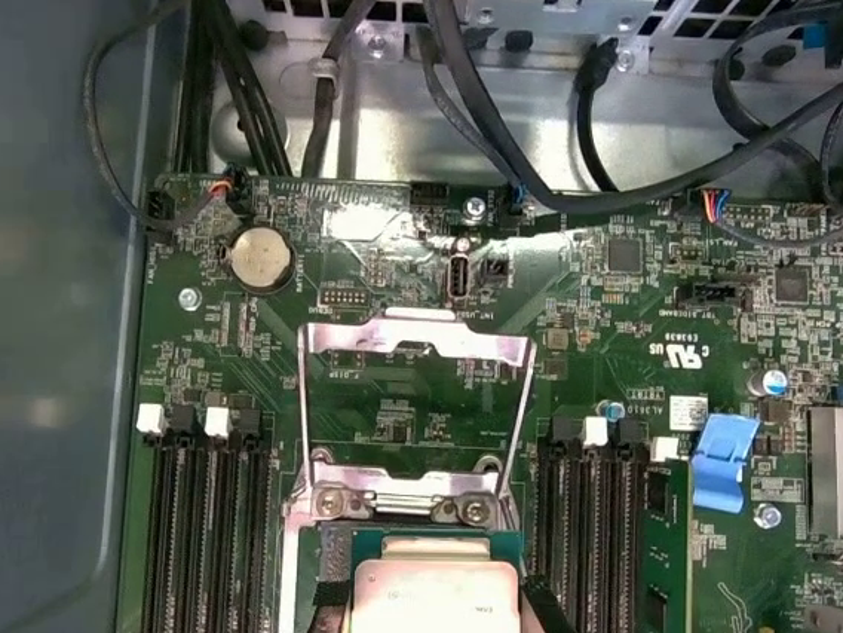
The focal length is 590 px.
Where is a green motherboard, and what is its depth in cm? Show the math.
Pixel: (652, 318)
Edge pixels: (149, 427), (809, 440)
Apparent size = √((809 − 149)² + (440 − 427)²) = 660 px
Actual size ≈ 21.3 cm
Depth = focal length × actual size ÷ apparent size = 590 × 21.3 ÷ 660 = 19.0 cm
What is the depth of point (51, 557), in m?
0.155
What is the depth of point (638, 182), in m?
0.216
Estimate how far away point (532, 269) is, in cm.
20.0
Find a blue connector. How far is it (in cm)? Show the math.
Pixel: (725, 445)
Edge pixels: (712, 509), (731, 414)
Apparent size = √((731 − 712)² + (509 − 414)²) = 97 px
Actual size ≈ 3.1 cm
Depth = focal length × actual size ÷ apparent size = 590 × 3.1 ÷ 97 = 18.9 cm
